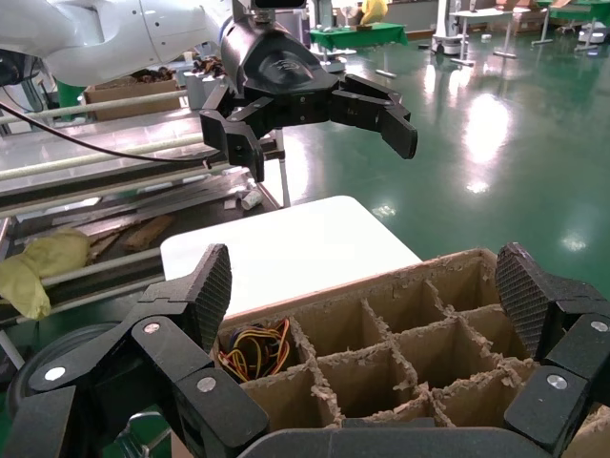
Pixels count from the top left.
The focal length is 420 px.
From the camera, how far is pixel x=326, y=37, in meters? No need to be exact. Format: JSON
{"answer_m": 5.9}
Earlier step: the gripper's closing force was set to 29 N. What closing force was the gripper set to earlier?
29 N
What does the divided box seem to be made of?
Cardboard
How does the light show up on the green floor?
As bright, glossy reflections
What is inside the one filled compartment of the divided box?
A bundle of colored wires
Can you estimate how far pixel x=424, y=146 is from the box at x=386, y=334, in meters? No need to be exact. Format: JSON
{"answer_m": 3.6}
What's the additional depth of pixel x=535, y=156 compared with the box at x=386, y=334, in meters? No need to be exact. Format: JSON
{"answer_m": 3.0}
